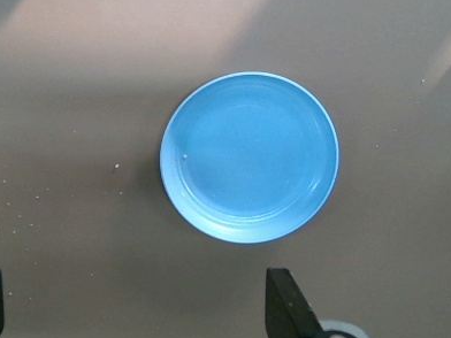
the blue plate near <250, 145> depth (from camera): 51.4 centimeters
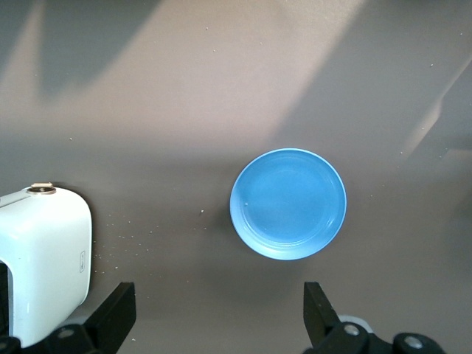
the white toaster near <45, 219> depth (from camera): 39.6 centimeters
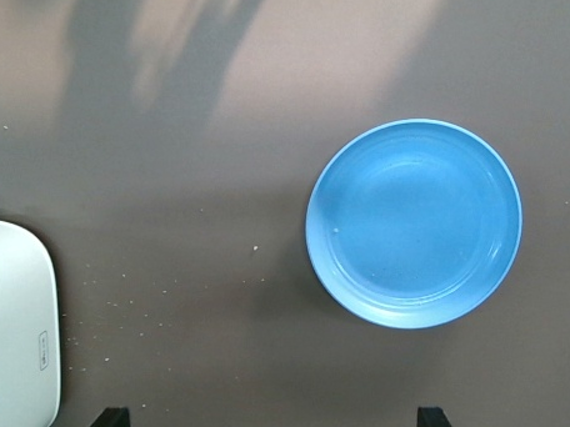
the blue plate near <415, 216> depth (from camera): 46.5 centimeters
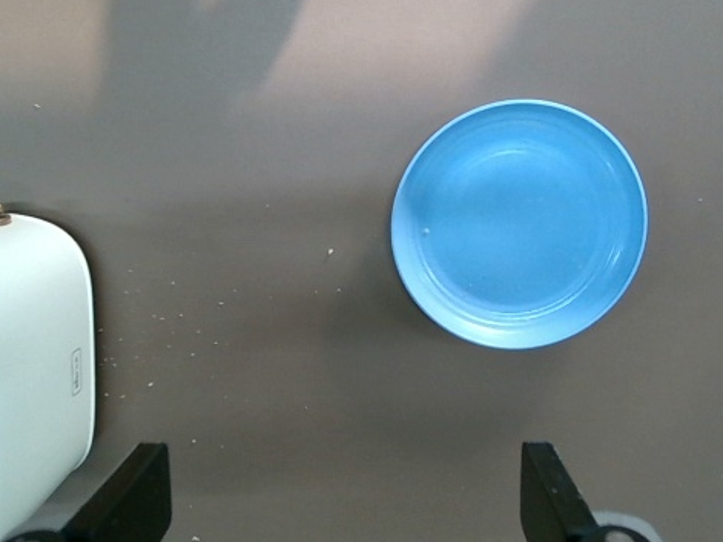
the blue plate near <519, 215> depth (from camera): 48.0 centimeters
